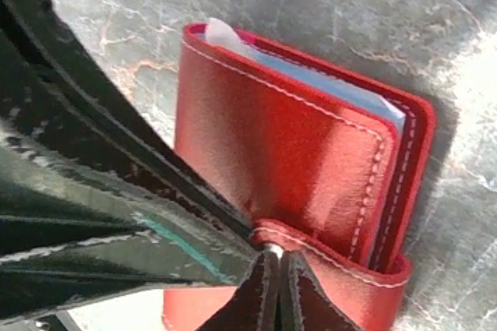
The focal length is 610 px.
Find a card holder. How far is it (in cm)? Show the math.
Location: (312, 157)
Endpoints: (263, 242), (331, 65)
Size in pixels = √((331 − 263)² + (242 − 65)²) = 190 px
Actual size ≈ 4.9 cm
Distance = focal length × actual size ÷ size in pixels = 610 × 4.9 ÷ 190 = 15.7 cm
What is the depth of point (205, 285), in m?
0.159
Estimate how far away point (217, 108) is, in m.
0.163
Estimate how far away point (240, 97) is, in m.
0.156
